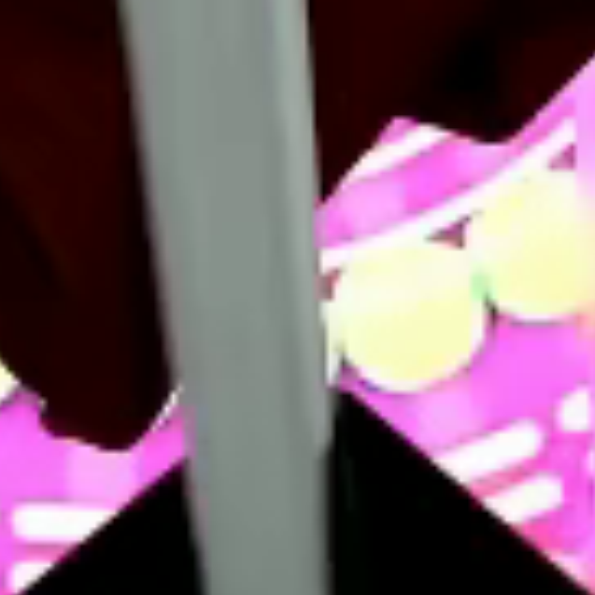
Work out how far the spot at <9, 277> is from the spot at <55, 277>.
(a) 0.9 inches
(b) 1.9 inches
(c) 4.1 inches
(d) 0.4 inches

d

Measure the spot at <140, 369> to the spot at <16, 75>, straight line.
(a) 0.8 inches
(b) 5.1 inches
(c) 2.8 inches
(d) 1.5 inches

c

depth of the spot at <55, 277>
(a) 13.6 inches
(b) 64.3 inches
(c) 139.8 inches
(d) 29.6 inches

a

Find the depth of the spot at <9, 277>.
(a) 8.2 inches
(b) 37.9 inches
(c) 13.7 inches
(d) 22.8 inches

c

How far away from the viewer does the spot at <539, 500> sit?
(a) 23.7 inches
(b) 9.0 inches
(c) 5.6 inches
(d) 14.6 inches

d

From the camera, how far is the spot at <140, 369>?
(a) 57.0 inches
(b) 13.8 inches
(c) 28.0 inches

b

